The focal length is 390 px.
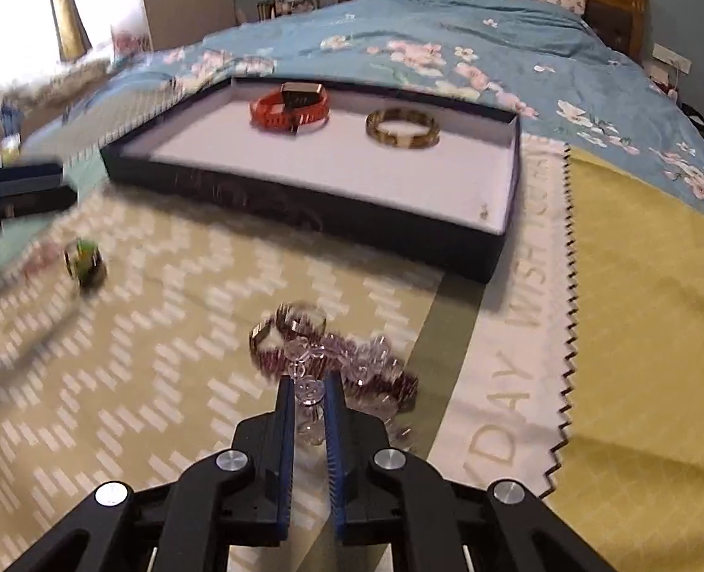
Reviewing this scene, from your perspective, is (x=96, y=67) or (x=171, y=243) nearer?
(x=171, y=243)

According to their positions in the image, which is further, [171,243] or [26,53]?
[26,53]

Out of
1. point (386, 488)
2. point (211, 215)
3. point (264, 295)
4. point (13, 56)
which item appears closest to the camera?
point (386, 488)

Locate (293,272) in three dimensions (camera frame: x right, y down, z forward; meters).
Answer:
(-0.029, -0.007, 0.195)

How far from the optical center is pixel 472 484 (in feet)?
0.40

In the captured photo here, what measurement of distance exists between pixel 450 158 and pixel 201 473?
0.893 ft

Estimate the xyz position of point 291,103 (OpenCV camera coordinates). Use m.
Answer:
(-0.054, -0.173, 0.336)

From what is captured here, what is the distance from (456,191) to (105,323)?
226 mm

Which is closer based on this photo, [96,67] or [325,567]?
[325,567]

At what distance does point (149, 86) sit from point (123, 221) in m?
0.75

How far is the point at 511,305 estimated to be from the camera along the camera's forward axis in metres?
0.18

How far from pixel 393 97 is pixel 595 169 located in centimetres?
18.9

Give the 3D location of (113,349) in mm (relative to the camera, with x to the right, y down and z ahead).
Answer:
(-113, 31, 159)

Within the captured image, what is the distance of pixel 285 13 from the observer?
6.636 feet

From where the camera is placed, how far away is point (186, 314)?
17.5cm

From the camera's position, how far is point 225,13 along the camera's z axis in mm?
2261

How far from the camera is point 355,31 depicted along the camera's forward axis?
33.73 inches

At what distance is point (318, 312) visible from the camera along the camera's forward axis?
0.18m

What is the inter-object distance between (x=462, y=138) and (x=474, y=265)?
168 millimetres

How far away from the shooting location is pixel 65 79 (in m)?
1.48

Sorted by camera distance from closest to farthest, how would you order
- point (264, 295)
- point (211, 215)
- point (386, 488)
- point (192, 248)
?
point (386, 488) < point (264, 295) < point (192, 248) < point (211, 215)

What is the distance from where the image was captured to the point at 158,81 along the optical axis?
0.76 metres

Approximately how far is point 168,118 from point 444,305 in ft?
0.96
